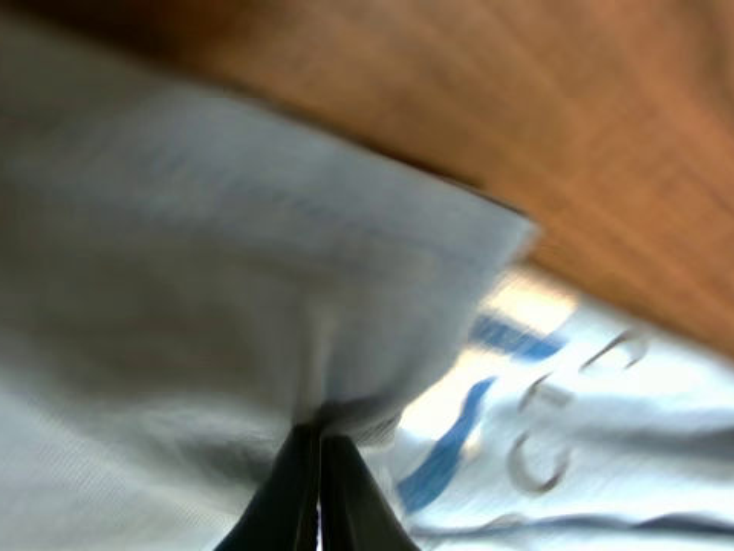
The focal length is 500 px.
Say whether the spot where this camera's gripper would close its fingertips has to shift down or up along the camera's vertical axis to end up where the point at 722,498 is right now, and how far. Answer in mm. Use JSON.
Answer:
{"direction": "down", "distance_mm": 36}

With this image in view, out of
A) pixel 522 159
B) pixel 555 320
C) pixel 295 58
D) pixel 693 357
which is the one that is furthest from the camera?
pixel 693 357

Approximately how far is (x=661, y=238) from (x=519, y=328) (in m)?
0.034

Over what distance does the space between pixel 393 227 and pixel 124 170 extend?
0.139 ft

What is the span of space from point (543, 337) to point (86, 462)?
0.313 feet

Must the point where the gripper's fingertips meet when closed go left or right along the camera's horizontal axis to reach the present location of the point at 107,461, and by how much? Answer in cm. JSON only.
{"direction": "left", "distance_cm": 4.0}

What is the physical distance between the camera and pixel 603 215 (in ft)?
0.322

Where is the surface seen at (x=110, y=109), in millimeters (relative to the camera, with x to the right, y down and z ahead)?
(-33, -21, 61)

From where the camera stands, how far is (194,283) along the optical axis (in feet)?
0.255

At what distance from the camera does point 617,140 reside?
0.088m

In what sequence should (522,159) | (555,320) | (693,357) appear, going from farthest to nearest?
(693,357) → (555,320) → (522,159)

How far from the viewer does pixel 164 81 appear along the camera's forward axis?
0.201 feet

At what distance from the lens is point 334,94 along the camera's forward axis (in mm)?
69

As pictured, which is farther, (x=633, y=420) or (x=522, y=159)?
(x=633, y=420)

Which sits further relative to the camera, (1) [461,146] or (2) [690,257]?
(2) [690,257]

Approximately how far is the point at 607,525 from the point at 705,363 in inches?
2.27

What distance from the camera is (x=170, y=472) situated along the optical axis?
9.5 centimetres

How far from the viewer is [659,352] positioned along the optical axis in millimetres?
129

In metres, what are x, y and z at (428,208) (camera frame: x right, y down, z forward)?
(0.010, -0.011, 0.084)

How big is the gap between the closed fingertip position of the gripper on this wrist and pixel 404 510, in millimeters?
38

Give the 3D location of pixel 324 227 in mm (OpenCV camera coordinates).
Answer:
(-7, -8, 80)

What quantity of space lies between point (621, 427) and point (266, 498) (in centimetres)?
10.8

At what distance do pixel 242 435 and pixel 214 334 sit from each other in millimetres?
24

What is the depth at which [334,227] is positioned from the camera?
0.264ft

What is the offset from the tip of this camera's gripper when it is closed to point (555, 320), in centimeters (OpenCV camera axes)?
(4.9, -2.4, 1.4)

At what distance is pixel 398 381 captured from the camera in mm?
101

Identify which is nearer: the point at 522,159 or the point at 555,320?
the point at 522,159
